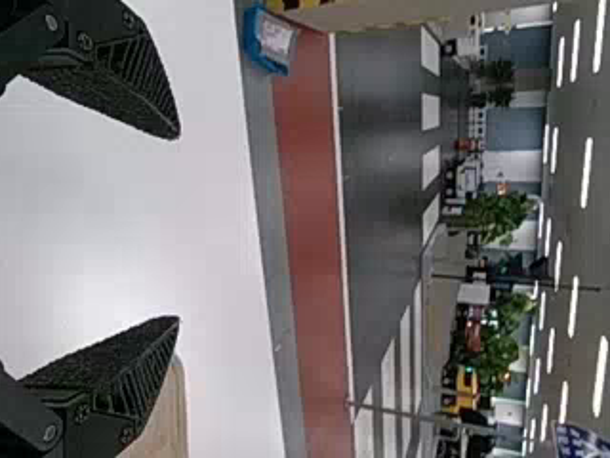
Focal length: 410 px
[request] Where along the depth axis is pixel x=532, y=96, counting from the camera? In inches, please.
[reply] About 490.8 in.
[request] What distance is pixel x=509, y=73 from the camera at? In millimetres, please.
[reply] 12601 mm, roughly.
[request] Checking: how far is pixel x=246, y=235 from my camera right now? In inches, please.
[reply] Maybe 19.5 in.
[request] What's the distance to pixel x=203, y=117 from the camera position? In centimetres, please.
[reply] 41.6 cm.
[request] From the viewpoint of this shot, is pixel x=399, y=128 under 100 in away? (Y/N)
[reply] N
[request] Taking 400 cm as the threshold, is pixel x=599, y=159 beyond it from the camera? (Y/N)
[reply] Y
